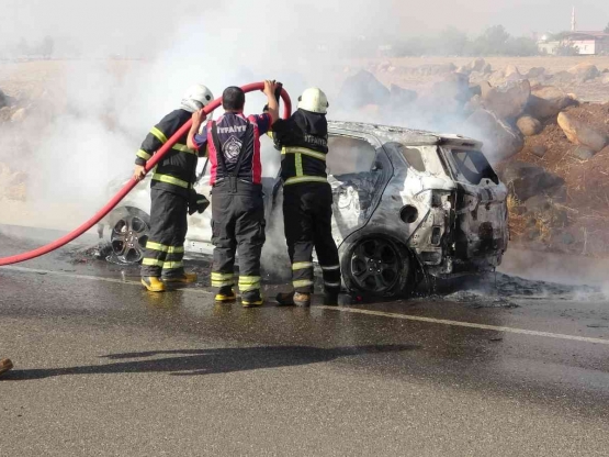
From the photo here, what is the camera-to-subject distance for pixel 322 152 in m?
8.43

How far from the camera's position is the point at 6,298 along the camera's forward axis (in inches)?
329

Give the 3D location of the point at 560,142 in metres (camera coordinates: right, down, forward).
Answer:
(3.74, -1.26, 14.20)

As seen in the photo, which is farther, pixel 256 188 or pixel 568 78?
pixel 568 78

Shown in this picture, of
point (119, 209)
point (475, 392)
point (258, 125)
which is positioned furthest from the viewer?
point (119, 209)

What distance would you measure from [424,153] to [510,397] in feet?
11.1

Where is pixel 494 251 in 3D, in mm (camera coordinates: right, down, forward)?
(1725, 205, 8834)

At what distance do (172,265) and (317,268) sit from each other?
132 cm

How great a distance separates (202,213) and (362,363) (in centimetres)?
342

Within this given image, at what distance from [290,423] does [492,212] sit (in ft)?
14.0

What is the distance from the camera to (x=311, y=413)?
528 centimetres

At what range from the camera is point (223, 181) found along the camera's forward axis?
817 cm

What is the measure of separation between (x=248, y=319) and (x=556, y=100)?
342 inches

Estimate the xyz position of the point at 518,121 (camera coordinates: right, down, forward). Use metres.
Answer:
(3.19, -1.59, 14.46)

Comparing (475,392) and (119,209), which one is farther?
(119,209)

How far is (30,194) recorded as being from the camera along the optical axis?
15.7 m

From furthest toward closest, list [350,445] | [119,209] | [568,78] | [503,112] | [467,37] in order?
[467,37]
[568,78]
[503,112]
[119,209]
[350,445]

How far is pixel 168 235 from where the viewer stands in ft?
28.8

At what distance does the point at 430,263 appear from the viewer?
331 inches

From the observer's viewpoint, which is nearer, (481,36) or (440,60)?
(440,60)

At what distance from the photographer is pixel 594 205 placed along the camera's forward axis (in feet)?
42.4

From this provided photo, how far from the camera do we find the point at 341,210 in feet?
28.7

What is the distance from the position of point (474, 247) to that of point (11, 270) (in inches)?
179
